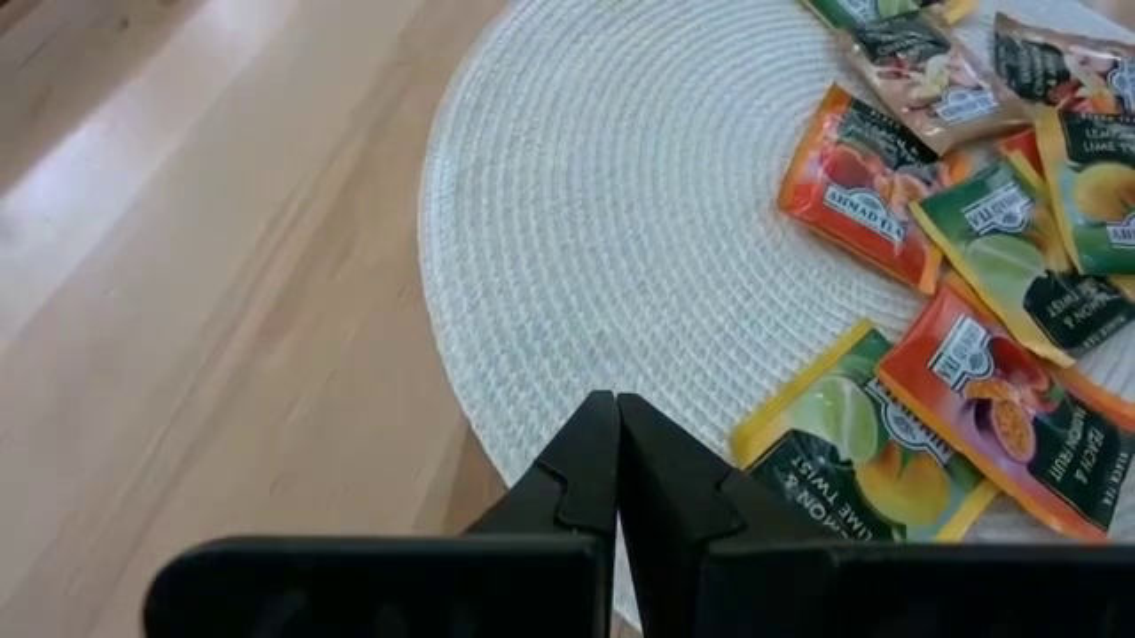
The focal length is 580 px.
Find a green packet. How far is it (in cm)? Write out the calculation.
Location: (1061, 309)
Edge pixels: (965, 181), (1088, 347)
Size in the image = √((1088 − 965)² + (347 − 181)²) = 207 px
Physical size ≈ 7.2 cm
Depth = focal length × physical size / size in the image = 580 × 7.2 / 207 = 20.2 cm
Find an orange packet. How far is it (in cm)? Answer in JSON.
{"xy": [1050, 445], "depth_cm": 17.8}
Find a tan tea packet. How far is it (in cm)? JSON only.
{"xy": [944, 91], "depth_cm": 24.0}
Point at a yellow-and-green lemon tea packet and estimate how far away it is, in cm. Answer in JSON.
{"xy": [1086, 140], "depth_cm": 23.4}
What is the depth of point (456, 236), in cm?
19.5
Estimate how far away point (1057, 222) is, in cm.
21.6
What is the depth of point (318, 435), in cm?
16.4
